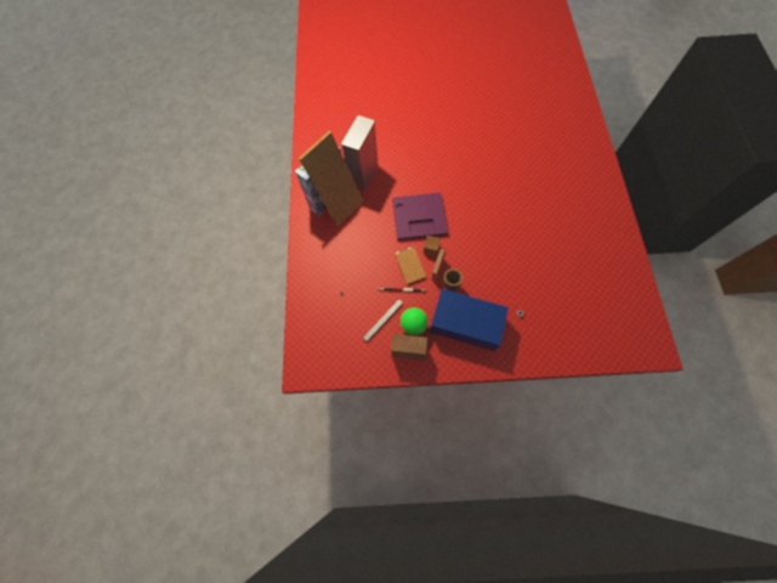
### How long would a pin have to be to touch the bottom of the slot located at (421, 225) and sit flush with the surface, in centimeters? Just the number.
1.2

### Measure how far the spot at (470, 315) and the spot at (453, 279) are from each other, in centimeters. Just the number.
13.4

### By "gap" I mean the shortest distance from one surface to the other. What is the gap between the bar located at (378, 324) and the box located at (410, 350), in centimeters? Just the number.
5.1

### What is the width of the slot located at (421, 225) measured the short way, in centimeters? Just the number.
3.9

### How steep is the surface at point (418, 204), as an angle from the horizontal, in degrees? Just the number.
0

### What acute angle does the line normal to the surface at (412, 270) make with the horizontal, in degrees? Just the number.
75

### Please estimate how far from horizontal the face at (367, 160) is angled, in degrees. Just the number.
90

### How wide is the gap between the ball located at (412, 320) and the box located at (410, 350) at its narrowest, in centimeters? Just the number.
1.4

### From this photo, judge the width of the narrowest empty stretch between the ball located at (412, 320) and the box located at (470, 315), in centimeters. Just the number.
0.9

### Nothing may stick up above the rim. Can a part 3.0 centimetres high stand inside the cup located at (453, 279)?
Yes

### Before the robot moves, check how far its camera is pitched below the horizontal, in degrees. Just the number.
69

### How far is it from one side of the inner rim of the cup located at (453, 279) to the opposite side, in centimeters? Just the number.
3.9

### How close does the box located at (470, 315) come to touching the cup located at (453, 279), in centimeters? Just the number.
1.8

